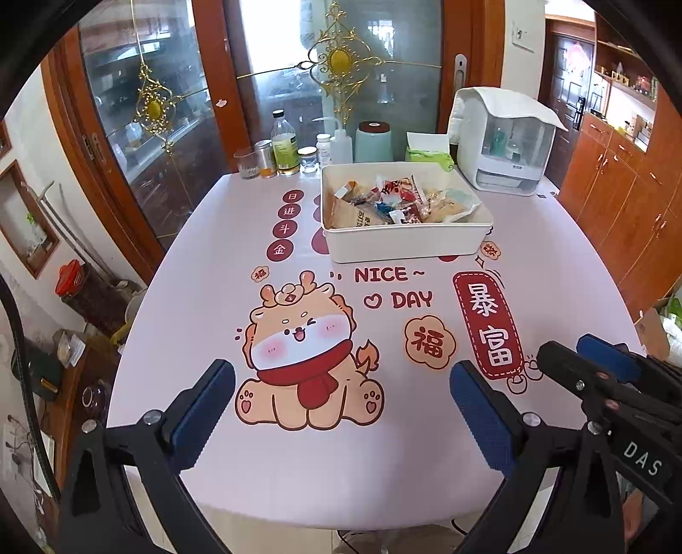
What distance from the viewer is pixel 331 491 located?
248 millimetres

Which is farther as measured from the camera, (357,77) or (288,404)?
(357,77)

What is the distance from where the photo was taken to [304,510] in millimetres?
231

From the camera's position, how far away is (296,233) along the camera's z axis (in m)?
0.53

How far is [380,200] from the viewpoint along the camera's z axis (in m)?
0.51

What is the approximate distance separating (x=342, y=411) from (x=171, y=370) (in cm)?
28.5

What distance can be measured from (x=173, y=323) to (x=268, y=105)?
0.64 meters

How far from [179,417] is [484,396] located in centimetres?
10.5

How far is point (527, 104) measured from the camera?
0.40m

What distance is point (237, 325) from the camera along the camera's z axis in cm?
40.2

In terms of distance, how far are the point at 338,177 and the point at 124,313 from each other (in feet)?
4.58

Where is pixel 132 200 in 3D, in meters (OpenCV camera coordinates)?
(-0.912, -0.390, 0.839)

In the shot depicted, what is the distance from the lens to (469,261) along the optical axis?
1.508 feet

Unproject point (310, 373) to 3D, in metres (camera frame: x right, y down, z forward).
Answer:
(-0.039, 0.117, 0.348)

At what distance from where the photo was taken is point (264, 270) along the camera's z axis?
47.3cm

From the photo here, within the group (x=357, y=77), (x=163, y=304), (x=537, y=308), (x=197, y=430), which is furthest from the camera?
(x=357, y=77)

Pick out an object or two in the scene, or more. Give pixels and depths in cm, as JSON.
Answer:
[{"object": "white appliance", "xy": [507, 144], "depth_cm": 50.7}, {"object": "white tray", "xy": [405, 245], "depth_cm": 43.6}, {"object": "snacks", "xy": [396, 200], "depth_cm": 50.7}, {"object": "desk", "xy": [532, 272], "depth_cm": 43.1}]

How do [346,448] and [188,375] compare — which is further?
[188,375]
